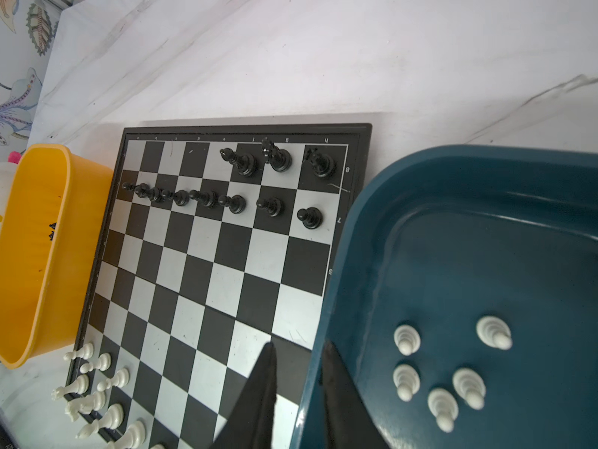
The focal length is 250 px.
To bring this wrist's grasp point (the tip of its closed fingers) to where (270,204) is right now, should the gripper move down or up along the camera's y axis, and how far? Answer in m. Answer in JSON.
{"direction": "up", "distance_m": 0.061}

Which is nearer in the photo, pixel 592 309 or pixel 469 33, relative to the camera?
pixel 592 309

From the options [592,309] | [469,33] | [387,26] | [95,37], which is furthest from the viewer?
[95,37]

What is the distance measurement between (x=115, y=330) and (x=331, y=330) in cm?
26.7

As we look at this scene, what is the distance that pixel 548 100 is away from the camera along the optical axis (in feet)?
0.508

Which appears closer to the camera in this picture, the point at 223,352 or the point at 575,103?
the point at 575,103

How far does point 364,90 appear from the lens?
0.206 m

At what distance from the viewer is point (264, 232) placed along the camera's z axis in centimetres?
21.0

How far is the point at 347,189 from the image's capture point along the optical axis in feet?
0.602

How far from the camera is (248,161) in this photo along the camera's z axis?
0.706 feet

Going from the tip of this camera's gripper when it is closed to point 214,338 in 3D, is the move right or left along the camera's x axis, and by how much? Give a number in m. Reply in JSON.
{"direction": "left", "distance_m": 0.071}

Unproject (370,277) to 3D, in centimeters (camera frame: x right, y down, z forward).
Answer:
(5.0, 3.4, 17.9)

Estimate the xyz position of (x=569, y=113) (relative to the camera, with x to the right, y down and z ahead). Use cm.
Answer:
(16.3, -6.3, 15.0)

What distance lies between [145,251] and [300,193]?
0.624ft

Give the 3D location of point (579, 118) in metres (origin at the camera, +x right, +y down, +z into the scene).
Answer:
(0.167, -0.059, 0.148)

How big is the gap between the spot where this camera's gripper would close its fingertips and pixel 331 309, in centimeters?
4.1

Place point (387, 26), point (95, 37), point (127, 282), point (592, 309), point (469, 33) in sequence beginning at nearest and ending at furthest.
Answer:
point (592, 309) < point (469, 33) < point (387, 26) < point (127, 282) < point (95, 37)

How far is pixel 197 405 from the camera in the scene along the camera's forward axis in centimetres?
22.0

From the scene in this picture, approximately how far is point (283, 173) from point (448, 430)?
0.604 ft

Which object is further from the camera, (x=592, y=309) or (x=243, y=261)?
(x=243, y=261)

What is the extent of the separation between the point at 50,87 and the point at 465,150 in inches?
28.89

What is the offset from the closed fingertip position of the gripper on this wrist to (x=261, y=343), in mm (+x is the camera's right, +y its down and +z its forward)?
(-28, 41, 104)

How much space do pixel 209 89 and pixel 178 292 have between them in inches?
8.47

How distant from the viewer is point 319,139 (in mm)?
198

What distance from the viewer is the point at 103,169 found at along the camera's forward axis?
31.8 cm

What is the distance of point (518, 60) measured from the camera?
163 mm

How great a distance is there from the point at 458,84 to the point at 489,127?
3.7 cm
